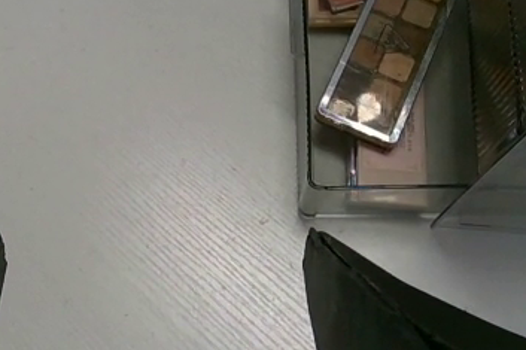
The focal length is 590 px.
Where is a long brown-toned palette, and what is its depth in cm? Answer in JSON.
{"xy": [367, 100], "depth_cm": 35.5}
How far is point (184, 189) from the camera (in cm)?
37.4
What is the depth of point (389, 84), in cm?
35.6
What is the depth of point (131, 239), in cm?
36.3
